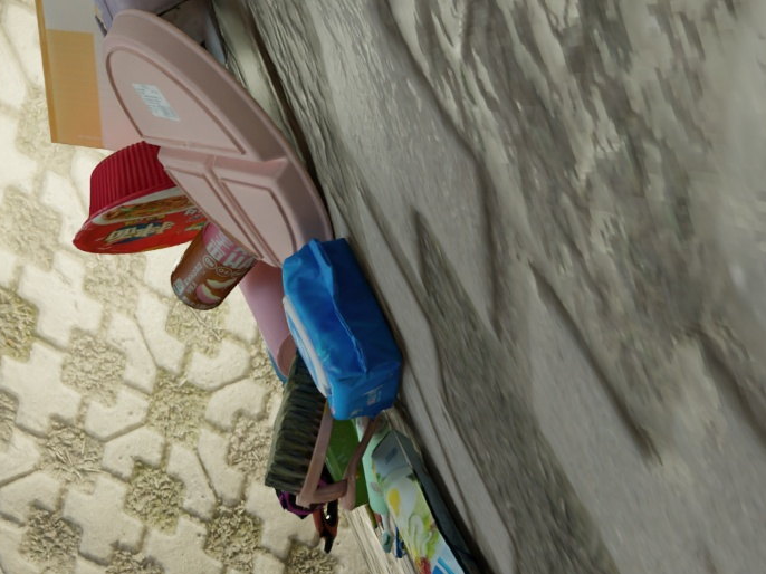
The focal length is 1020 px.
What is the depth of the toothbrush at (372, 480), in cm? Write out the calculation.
Edges: (379, 422), (386, 553)
Real span across the view ≈ 11.9 cm
Apparent span = √((386 − 379)² + (553 − 422)²) = 131 px
Depth = focal length × real span / apparent span = 1020 × 11.9 / 131 = 92.7 cm
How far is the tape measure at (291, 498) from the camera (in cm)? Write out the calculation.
Edges: (282, 508), (333, 480)
Real span across the view ≈ 5.8 cm
Apparent span = √((333 − 282)² + (508 − 480)²) = 58 px
Depth = focal length × real span / apparent span = 1020 × 5.8 / 58 = 102.0 cm
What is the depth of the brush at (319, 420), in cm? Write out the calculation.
Edges: (302, 356), (266, 485)
Real span across the view ≈ 9.7 cm
Apparent span = √((302 − 266)² + (485 − 356)²) = 134 px
Depth = focal length × real span / apparent span = 1020 × 9.7 / 134 = 73.8 cm
